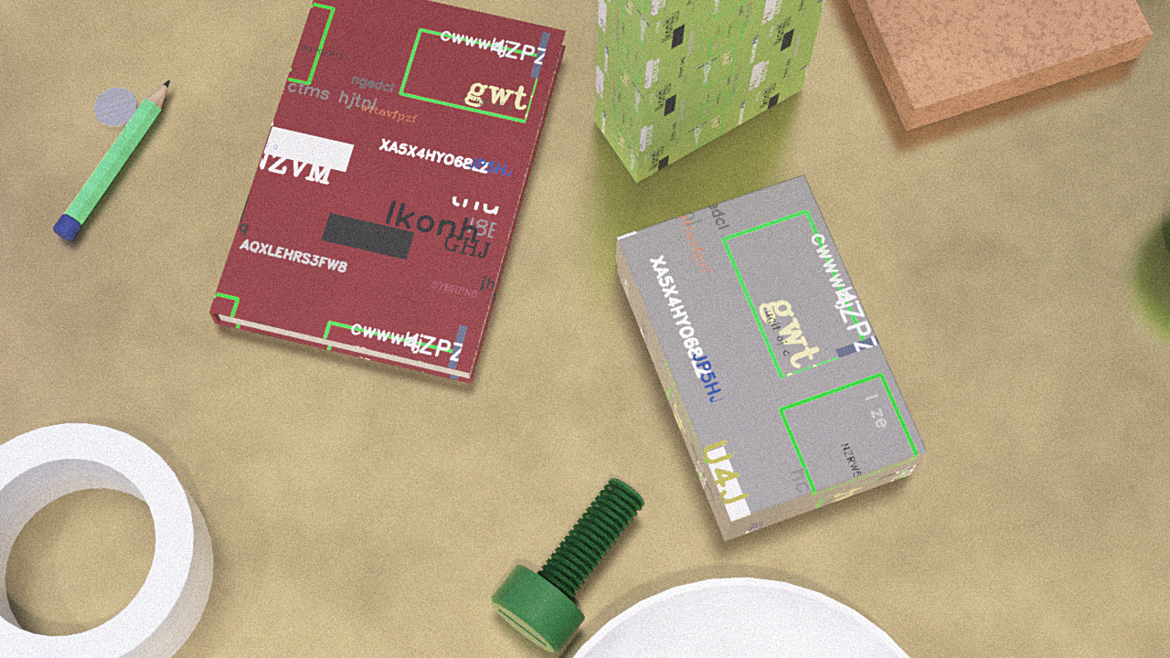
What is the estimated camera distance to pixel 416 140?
0.886 m

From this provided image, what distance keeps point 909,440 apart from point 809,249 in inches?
3.86

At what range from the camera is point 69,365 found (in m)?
0.863

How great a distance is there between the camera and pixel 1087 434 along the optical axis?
857 millimetres

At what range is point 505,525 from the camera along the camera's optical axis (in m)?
0.840

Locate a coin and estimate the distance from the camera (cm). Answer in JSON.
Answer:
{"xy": [115, 107], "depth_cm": 90.6}

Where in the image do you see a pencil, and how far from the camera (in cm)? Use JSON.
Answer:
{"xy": [111, 164], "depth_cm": 88.7}

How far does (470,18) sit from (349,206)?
0.113 m

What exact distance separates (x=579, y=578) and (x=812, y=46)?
269 mm

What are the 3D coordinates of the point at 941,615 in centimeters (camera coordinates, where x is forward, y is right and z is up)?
(82.8, 15.7, -12.6)

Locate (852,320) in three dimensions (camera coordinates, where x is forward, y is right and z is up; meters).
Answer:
(0.834, 0.119, 0.004)

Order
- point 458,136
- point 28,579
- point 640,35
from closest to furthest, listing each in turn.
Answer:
point 640,35
point 28,579
point 458,136

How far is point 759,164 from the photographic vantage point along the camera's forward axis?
2.957ft

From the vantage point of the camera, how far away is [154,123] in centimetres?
90.6

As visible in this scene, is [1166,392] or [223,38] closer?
[1166,392]

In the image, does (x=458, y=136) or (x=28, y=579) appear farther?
(x=458, y=136)

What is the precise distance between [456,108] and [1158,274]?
34.0cm

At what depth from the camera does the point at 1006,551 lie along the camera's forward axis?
0.838 metres

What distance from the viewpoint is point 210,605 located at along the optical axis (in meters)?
0.826
